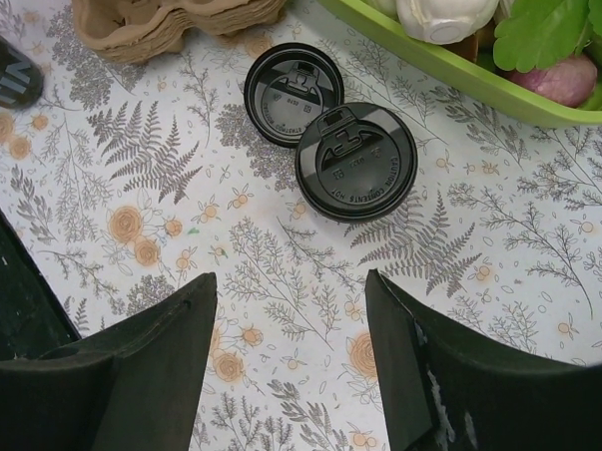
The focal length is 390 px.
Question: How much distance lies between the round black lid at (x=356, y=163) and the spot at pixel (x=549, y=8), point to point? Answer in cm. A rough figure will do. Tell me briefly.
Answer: Approximately 15 centimetres.

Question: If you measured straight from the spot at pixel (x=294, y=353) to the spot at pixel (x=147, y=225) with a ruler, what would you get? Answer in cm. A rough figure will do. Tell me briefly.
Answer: About 21 centimetres.

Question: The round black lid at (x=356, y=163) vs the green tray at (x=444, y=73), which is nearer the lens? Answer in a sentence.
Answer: The round black lid is the nearer one.

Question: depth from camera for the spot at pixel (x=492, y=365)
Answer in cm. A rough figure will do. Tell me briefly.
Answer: 6 centimetres.

